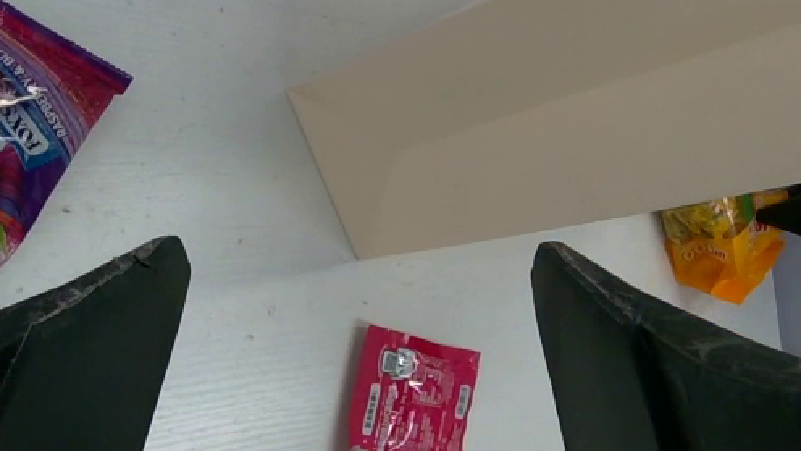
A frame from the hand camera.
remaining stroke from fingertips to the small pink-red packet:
7.2 centimetres
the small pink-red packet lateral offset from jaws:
Right: 2.7 centimetres
